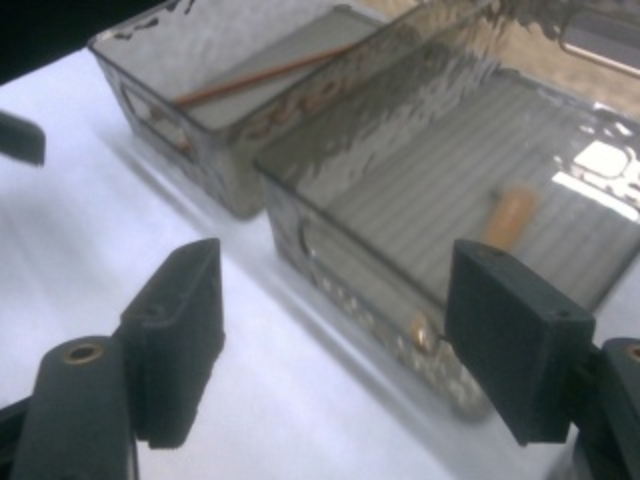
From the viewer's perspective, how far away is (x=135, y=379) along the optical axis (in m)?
0.066

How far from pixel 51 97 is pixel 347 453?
0.391 m

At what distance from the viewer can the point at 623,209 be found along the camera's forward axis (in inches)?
10.93

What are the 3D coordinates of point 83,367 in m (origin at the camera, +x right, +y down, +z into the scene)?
(-0.034, 0.018, 0.061)

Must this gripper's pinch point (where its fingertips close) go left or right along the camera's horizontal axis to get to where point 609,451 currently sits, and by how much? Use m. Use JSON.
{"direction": "right", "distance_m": 0.040}

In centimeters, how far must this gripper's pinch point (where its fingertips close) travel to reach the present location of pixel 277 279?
15.1

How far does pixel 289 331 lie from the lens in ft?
0.790

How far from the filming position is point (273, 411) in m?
0.216

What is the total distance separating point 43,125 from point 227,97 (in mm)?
162

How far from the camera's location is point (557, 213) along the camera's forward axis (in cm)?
27.8

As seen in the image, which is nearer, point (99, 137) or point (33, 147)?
point (33, 147)

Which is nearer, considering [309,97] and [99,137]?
[309,97]

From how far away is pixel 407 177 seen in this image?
301 mm

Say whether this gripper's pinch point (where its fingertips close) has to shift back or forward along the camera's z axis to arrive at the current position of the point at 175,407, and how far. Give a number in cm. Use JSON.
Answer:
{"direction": "back", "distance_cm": 4.4}

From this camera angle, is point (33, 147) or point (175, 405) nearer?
point (175, 405)

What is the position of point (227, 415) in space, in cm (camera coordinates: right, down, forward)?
(-4.7, 8.8, 21.6)

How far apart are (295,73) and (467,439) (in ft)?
1.012

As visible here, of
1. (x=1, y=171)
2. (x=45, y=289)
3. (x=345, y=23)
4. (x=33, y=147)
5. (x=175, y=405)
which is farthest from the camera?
(x=345, y=23)

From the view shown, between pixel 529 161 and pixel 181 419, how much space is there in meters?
0.300

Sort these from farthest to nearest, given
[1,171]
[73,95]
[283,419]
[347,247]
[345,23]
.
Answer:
[345,23] > [73,95] > [1,171] > [283,419] > [347,247]

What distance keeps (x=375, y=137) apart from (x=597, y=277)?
15.2 centimetres

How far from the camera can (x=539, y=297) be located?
7.8cm

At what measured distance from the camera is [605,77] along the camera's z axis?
320 millimetres

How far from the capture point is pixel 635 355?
70mm

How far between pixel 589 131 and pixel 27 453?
0.369 m

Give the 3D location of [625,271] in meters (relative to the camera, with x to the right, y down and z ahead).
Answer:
(0.166, 0.017, 0.245)

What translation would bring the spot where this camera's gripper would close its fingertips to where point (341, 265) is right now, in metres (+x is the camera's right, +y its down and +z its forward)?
(0.008, 0.003, 0.097)
